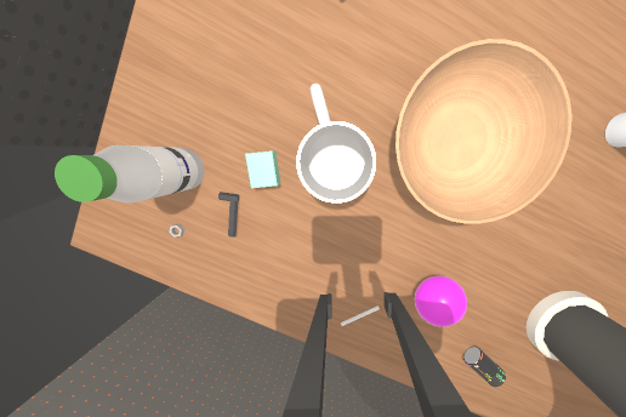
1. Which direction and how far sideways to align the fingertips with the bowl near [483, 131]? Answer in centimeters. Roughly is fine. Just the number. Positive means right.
14
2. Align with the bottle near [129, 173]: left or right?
left
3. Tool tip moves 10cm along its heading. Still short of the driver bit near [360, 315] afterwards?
yes
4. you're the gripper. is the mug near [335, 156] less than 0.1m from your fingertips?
no
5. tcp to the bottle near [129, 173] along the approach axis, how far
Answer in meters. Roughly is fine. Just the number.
0.05
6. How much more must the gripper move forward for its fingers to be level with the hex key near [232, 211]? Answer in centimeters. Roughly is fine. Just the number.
16
